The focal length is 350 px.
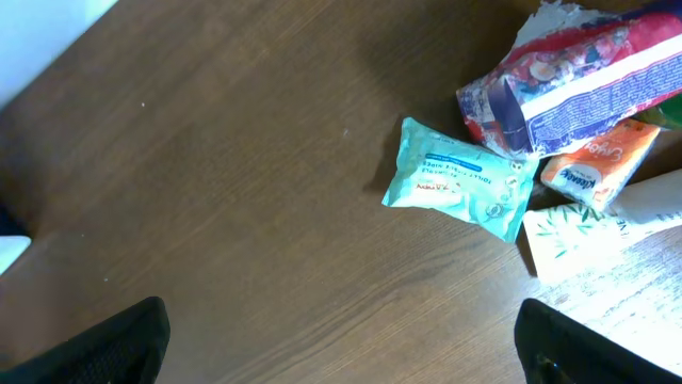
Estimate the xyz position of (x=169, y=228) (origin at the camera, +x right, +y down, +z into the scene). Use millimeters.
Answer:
(-181, 41, 372)

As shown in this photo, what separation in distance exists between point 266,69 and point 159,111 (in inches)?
4.93

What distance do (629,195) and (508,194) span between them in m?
0.113

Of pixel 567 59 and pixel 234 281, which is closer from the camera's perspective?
pixel 567 59

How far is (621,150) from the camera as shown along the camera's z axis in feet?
0.895

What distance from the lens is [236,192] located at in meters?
0.361

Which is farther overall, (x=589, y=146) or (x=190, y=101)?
(x=190, y=101)

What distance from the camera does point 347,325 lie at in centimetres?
35.5

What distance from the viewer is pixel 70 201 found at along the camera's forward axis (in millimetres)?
384

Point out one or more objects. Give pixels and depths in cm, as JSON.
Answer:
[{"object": "small orange pack", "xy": [597, 165], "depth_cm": 27.8}, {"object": "flat teal packet", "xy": [459, 178], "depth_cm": 30.2}]

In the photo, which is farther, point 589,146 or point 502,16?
point 502,16

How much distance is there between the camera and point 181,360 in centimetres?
37.9

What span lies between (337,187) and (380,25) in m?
0.164

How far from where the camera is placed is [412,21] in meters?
0.333

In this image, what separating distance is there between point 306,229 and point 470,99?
0.641 ft

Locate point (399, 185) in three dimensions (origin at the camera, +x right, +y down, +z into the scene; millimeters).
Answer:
(56, -5, 315)

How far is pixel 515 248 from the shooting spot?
0.332 metres

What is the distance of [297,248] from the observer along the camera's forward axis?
357mm
